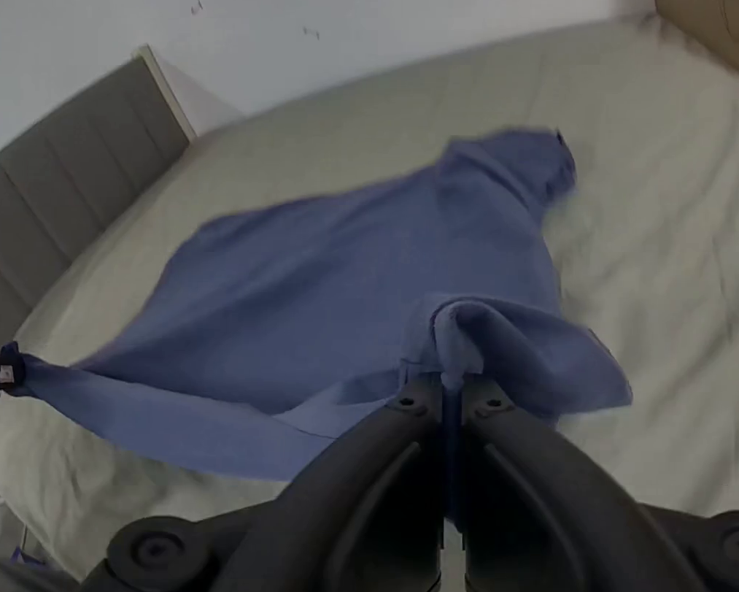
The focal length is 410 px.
From where the picture was taken, the spot at pixel (565, 250) is about 340 millimeters away.
From the lens, the spot at pixel (203, 171) is about 952 millimeters away.
The shirt at (354, 273) appears at a camera distance of 411 millimeters.
Looking at the spot at pixel (171, 172) and the spot at pixel (499, 68), the one further back is the spot at pixel (171, 172).
Ranking the spot at pixel (592, 274) and the spot at pixel (210, 120) by depth, the farther comes out as the spot at pixel (210, 120).
From where the picture was taken, the spot at pixel (661, 214) is about 313 millimeters away.
A string stretched from the shirt at (354, 273) to the spot at pixel (565, 250) would measure 202 millimeters.
